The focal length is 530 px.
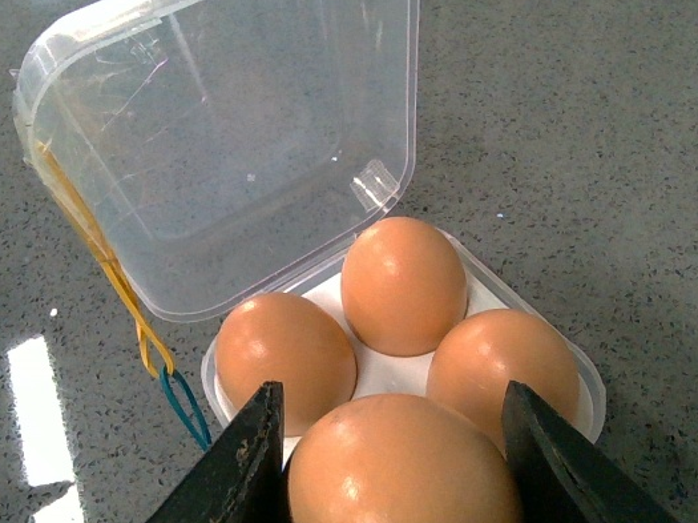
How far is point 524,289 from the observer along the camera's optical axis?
0.221 meters

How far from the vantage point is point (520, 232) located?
0.790ft

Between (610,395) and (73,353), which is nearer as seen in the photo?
(610,395)

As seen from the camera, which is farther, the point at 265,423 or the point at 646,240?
the point at 646,240

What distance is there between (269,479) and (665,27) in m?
0.362

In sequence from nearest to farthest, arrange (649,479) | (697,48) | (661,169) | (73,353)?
(649,479) < (73,353) < (661,169) < (697,48)

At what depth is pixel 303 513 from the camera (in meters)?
0.079

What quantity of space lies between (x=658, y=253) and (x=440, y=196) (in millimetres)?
98

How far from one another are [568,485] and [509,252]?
0.171 m

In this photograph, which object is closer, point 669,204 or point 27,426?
point 27,426

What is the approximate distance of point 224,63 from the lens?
6.00 inches

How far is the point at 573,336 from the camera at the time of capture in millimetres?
204

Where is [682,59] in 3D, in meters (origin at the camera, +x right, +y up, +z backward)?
(0.187, 0.113, -0.302)

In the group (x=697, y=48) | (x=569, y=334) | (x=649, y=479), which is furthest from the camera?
(x=697, y=48)

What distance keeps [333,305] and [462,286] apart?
0.044m

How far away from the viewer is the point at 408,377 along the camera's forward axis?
16.7cm

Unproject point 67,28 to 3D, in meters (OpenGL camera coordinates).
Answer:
(-0.057, 0.047, -0.108)

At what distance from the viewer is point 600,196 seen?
248 millimetres

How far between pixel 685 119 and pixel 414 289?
0.669 ft

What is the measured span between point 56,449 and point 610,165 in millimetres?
275

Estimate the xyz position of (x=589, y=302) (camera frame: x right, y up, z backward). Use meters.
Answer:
(0.097, -0.017, -0.213)

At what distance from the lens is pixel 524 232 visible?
0.789 ft

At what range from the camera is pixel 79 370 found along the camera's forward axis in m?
0.220
